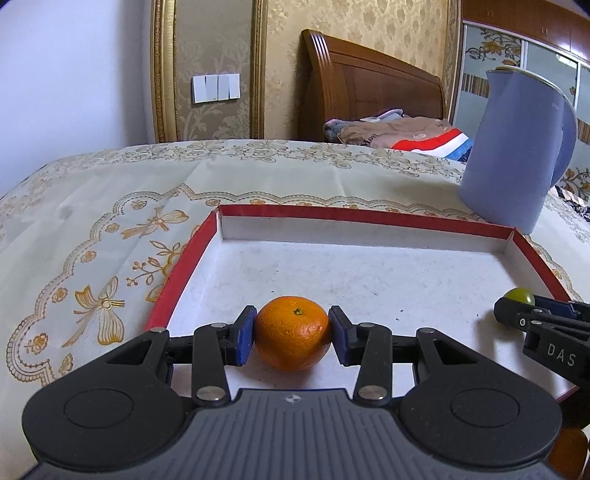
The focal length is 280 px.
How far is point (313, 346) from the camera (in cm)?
12.3
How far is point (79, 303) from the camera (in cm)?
17.0
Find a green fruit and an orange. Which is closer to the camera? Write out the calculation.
Green fruit: pixel (520, 295), depth: about 16.2 cm
Orange: pixel (293, 338), depth: about 12.2 cm
Depths: 12.2 < 16.2
Closer: orange
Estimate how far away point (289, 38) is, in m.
0.881
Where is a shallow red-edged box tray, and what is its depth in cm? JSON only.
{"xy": [280, 213], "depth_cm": 23.5}
